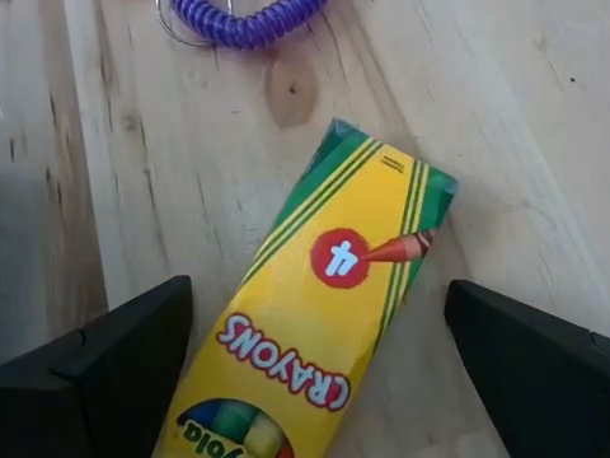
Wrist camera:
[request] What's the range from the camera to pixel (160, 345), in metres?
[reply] 0.083
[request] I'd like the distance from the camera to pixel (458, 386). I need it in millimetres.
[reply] 106
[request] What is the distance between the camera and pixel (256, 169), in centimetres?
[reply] 12.0
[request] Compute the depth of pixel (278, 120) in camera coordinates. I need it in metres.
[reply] 0.125
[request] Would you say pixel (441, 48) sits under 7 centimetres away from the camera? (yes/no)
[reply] No
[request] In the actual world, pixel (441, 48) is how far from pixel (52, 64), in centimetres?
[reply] 12.5
